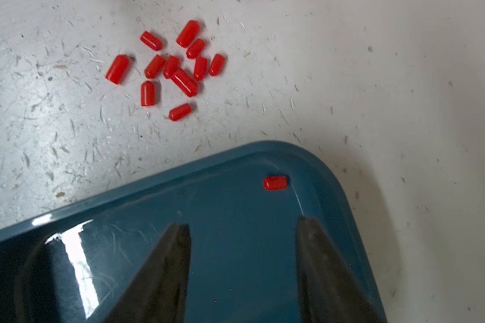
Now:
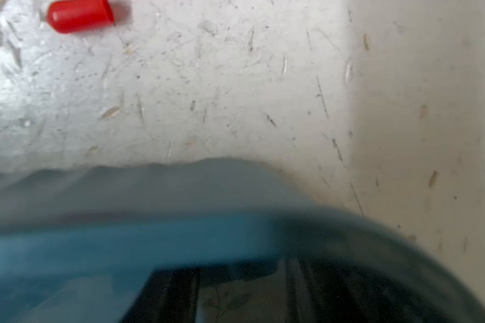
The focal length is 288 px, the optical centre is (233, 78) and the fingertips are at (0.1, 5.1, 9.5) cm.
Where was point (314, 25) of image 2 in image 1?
[272, 88]
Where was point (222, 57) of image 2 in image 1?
[237, 112]
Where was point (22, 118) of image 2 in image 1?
[165, 159]
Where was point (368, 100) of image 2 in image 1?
[304, 112]
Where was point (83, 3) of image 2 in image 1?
[180, 107]
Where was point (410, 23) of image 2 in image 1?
[313, 73]
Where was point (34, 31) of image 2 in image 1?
[163, 124]
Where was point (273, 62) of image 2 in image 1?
[258, 108]
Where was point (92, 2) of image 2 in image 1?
[183, 106]
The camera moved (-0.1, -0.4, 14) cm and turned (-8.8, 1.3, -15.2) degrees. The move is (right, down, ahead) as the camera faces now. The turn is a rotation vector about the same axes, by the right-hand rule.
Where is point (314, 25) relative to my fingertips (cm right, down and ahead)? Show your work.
Same point in image 1: (272, 88)
Lens distortion: small
Without the rotation = (272, 88) rotated by (8.8, -1.3, 15.2) degrees = (267, 53)
Disparity in x = 267 - 314 = -47 px
Pixels from centre = 267 - 233 = 34 px
Depth = (focal length * move right - pixels from centre * move ahead) / disparity = (288 * (-0.1) - 34 * 14) / (-47) = (-28.8 - 476) / (-47) = -504.8 / (-47) = 10.7 cm
Right of the camera ≈ 3.0 cm
Down from the camera ≈ -1.8 cm
Offset = (right, down, depth) - fingertips = (3.0, -1.8, 10.7) - (0.1, 5.1, 9.5) = (2.9, -6.9, 1.2) cm
Between the fingers? no
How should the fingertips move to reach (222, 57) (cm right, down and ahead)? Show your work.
Same point in image 1: (237, 112)
Lens distortion: small, but non-square pixels can throw off triangulation
Estimated depth ≈ 10.1 cm
Right of the camera = (x - centre x) * depth / focal length = (222 - 233) * 10.1 / 288 = -0.4 cm
Down from the camera = (y - centre y) * depth / focal length = (57 - 78) * 10.1 / 288 = -0.7 cm
Offset = (right, down, depth) - fingertips = (-0.4, -0.7, 10.1) - (0.1, 5.1, 9.5) = (-0.5, -5.8, 0.6) cm
Between the fingers? no
